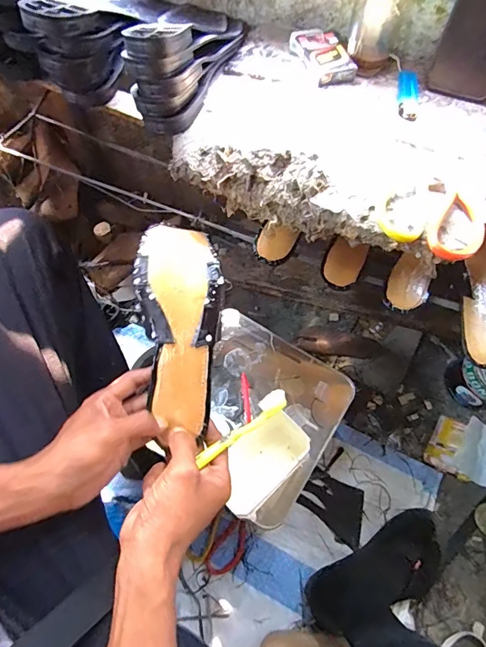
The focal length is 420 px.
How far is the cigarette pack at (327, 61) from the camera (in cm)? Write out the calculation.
Edges: (301, 30), (345, 83)
Physical size ≈ 8.8 cm
Size in pixels = √((345 - 301)² + (83 - 30)²) = 69 px
Depth = focal length · physical size / size in pixels = 420 · 8.8 / 69 = 53.6 cm
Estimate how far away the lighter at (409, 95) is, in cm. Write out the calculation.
Edges: (410, 71), (406, 120)
Physical size ≈ 6.0 cm
Size in pixels = √((410 - 406)² + (120 - 71)²) = 49 px
Depth = focal length · physical size / size in pixels = 420 · 6.0 / 49 = 51.4 cm
